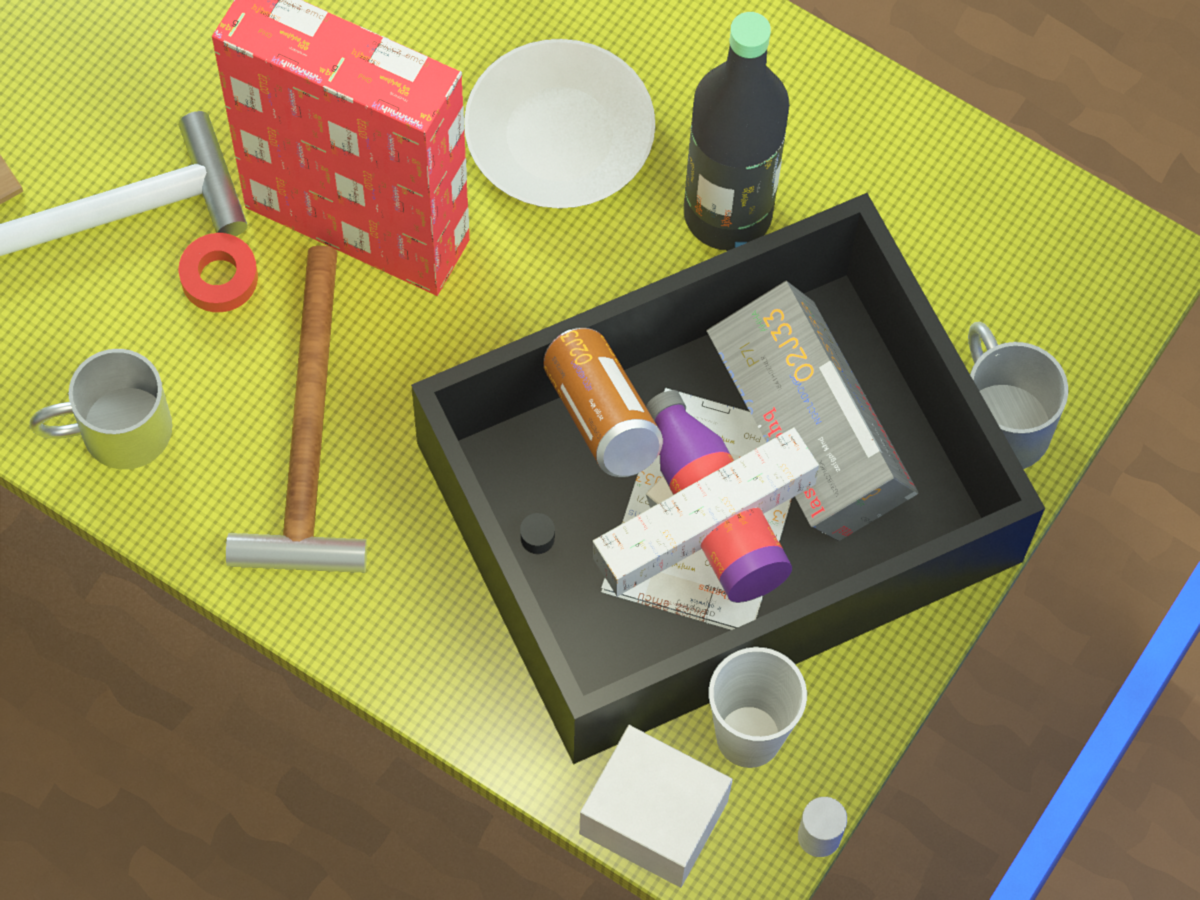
1. What's the camera's distance to the cup at 755,704? Answer in m. Answer in JSON.
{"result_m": 2.41}
2. Estimate depth: the hammer at 305,448. Answer in m. Answer in JSON.
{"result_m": 2.47}
3. depth from camera for the plate at 559,123
Answer in m. Answer in JSON.
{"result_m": 2.61}
4. Which is nearer in depth, pixel 496,846 or pixel 853,200? Answer in JSON.
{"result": "pixel 853,200"}
5. depth of pixel 1180,602
Answer in m. Answer in JSON.
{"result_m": 1.95}
6. How far off is the bottle at 739,537 from whoever took this picture? Answer in m. Answer in JSON.
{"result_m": 2.35}
7. Between the plate at 559,123 and the cup at 755,704, what's the distance? Answer in m. Answer in JSON.
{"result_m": 0.54}
8. I want to know how far pixel 271,420 is from the camera. Answer in m. Answer in JSON.
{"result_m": 2.51}
